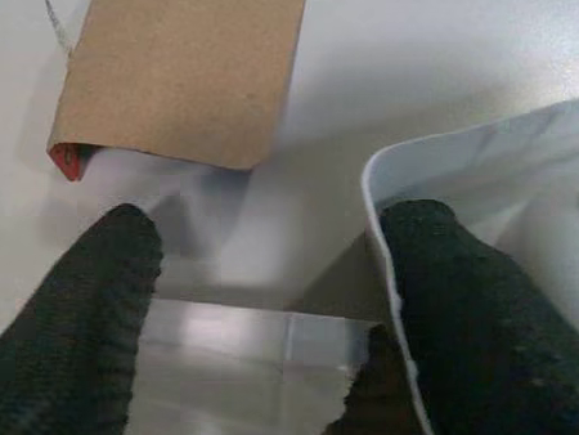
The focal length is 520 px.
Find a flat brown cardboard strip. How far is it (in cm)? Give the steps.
Pixel: (189, 41)
Endpoints: (86, 14), (293, 55)
Span in pixels = √((293 − 86)² + (55 − 14)²) = 211 px
True span ≈ 5.1 cm
Depth = focal length × true span / span in pixels = 520 × 5.1 / 211 = 12.6 cm
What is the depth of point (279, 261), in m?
0.108
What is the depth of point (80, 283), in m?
0.072
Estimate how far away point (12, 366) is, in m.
0.060
